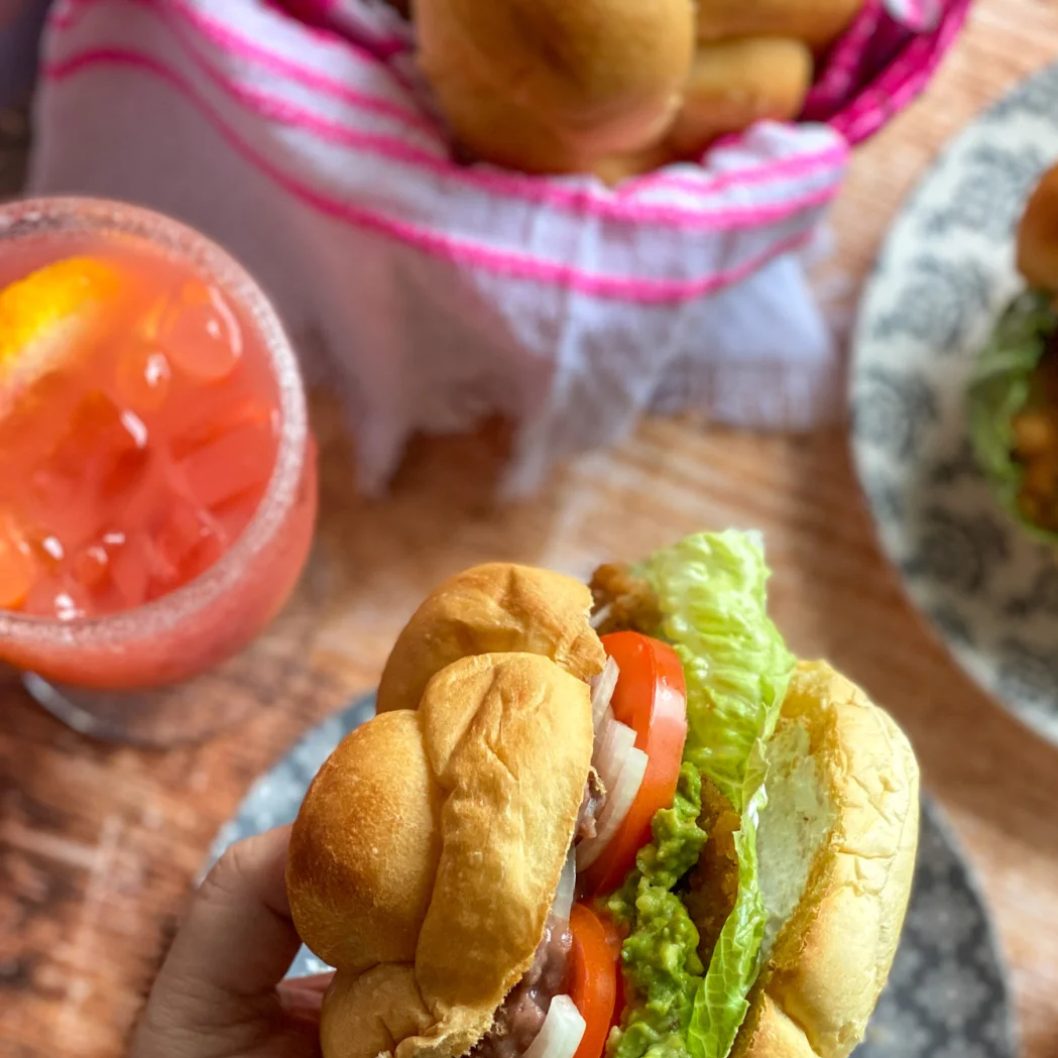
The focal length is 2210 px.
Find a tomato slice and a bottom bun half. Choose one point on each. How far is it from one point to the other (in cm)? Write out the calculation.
Tomato slice: at (656, 736), depth ≈ 41.5 cm
Bottom bun half: at (807, 948), depth ≈ 40.7 cm
Difference across the image ≈ 4.8 cm
Depth difference = 41.5 − 40.7 = 0.8 cm
Straight-line distance = √(difference across the image² + depth difference²) = √(4.8² + 0.8²) = 4.9 cm
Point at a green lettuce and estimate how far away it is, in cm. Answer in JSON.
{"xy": [720, 991], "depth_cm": 40.9}
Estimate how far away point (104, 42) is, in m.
0.539
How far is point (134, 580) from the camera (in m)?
0.495
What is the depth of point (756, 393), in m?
0.588
